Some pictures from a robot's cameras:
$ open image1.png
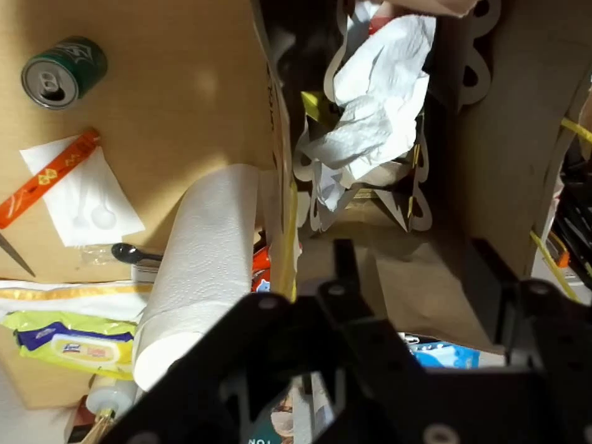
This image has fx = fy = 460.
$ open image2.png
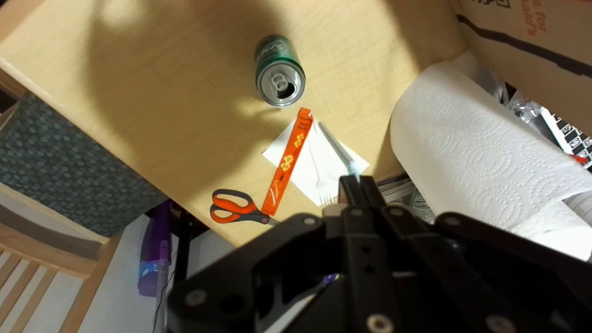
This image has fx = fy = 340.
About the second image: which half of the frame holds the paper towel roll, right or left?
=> Right.
